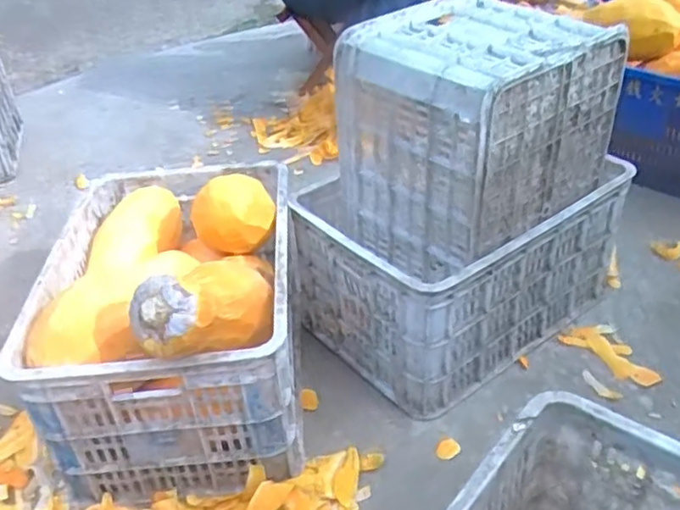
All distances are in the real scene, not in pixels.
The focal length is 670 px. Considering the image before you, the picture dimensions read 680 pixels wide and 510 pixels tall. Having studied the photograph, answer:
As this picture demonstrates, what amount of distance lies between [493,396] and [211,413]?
0.46 m

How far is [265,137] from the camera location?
1856 mm

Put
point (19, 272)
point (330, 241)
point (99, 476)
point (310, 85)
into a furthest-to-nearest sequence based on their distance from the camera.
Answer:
1. point (310, 85)
2. point (19, 272)
3. point (330, 241)
4. point (99, 476)

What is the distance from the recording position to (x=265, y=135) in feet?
6.11

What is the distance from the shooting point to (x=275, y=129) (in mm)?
1875

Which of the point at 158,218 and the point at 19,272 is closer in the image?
the point at 158,218

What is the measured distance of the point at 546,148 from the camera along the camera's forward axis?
0.93 m

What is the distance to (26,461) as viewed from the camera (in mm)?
1032

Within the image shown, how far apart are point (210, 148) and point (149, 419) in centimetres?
112.4

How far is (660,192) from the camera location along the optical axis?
1418 mm

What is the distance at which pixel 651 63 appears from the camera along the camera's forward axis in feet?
4.29

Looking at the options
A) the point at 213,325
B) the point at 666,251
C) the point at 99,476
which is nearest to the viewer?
the point at 213,325

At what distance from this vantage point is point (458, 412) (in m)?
1.06

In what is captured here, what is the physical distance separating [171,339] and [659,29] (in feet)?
3.65

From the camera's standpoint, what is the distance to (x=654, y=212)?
1.40 meters

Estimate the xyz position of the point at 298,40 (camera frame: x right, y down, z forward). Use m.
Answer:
(-0.160, -0.821, 2.575)

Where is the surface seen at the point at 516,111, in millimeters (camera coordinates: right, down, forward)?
(221, -180, 844)

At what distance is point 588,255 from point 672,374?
226 mm

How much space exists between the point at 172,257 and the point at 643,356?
772 millimetres

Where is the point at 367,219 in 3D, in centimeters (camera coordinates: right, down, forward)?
(4.5, -5.8, 111.2)

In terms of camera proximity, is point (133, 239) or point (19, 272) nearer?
point (133, 239)

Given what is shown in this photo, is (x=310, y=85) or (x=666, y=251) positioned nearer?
(x=666, y=251)

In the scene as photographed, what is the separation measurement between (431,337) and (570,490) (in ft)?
0.86
